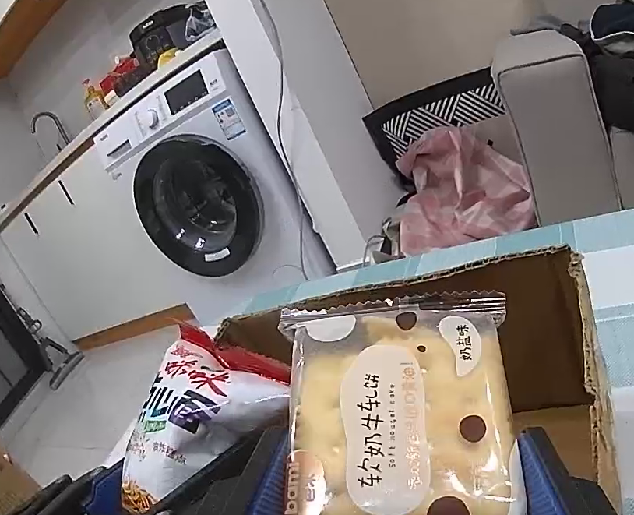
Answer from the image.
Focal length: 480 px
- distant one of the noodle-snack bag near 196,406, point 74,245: Point 74,245
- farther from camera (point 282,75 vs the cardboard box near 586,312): Point 282,75
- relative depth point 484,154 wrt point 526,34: 0.36 m
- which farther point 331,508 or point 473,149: Point 473,149
